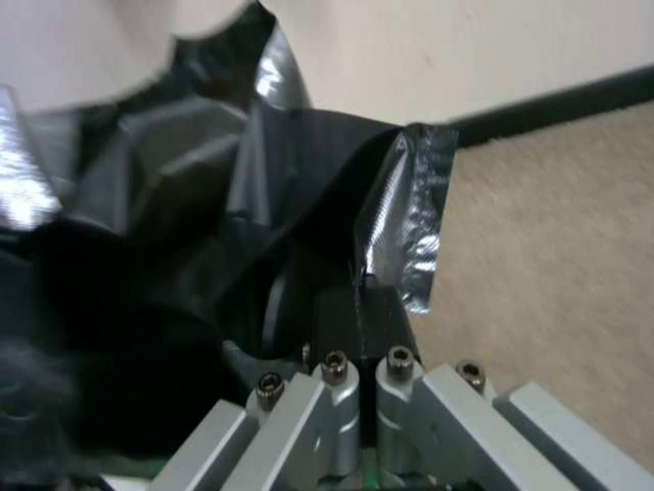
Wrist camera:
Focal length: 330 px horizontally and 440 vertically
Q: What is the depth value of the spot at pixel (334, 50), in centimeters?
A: 53.2cm
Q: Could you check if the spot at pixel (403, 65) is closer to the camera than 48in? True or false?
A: true
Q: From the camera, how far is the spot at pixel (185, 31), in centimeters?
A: 50.3cm
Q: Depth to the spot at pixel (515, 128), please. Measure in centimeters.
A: 61.5cm
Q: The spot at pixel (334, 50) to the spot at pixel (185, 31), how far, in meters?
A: 0.230m
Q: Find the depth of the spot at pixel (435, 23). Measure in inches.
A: 20.2in
